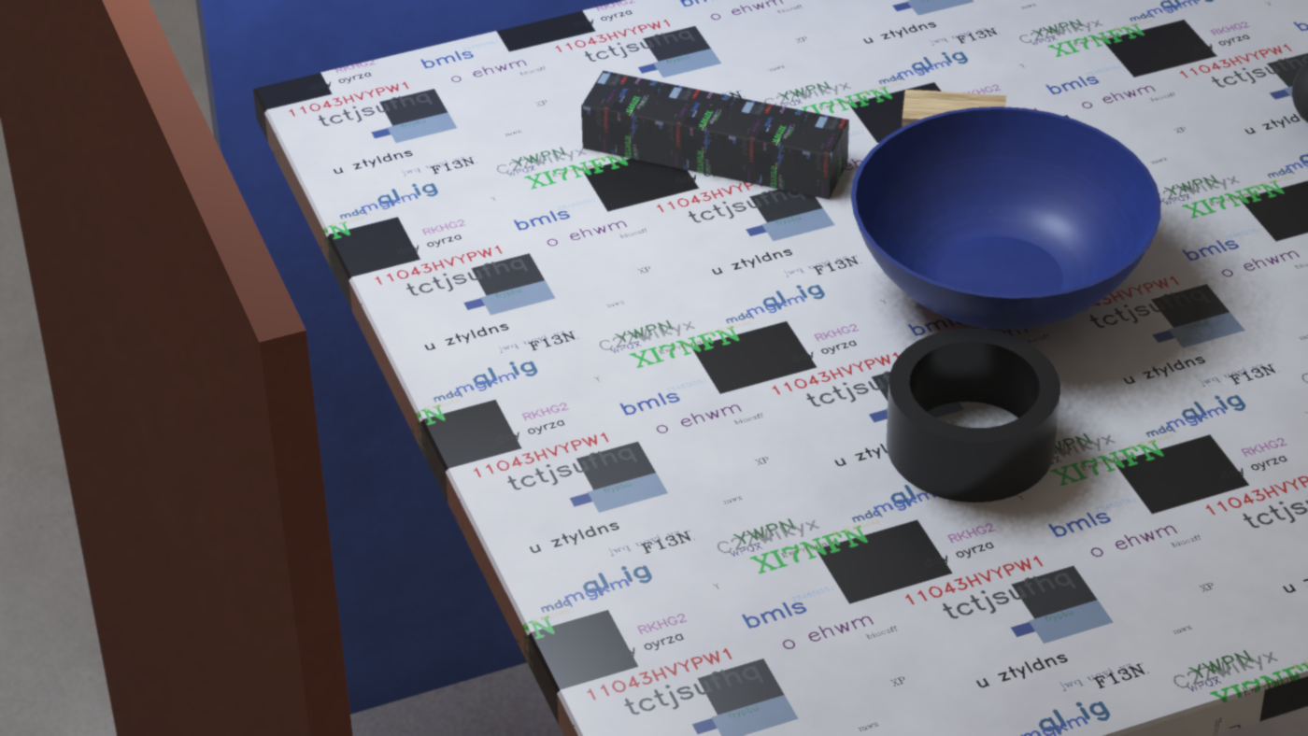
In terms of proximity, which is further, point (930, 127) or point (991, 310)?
point (930, 127)

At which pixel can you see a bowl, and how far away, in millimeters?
[1004, 214], 2027 millimeters

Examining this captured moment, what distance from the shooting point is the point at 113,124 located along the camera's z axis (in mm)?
1559

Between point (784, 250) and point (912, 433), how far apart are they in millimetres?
230

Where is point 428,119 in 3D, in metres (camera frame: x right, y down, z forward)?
(-0.152, -0.168, 2.129)

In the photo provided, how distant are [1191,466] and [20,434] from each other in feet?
4.782

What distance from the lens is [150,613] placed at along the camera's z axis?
200.5 cm

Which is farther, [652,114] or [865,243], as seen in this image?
[652,114]

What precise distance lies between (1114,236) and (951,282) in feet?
0.347

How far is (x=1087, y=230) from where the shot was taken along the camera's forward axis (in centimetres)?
200.3

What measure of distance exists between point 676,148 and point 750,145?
53 millimetres

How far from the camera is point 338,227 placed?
6.702 feet

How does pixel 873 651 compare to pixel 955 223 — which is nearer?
pixel 873 651

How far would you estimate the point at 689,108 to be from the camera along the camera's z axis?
2072mm

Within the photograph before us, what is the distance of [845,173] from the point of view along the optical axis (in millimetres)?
2078

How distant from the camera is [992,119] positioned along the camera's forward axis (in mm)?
2021

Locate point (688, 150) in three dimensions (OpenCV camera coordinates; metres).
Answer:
(0.022, -0.142, 2.071)

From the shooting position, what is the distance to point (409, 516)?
259.8 cm
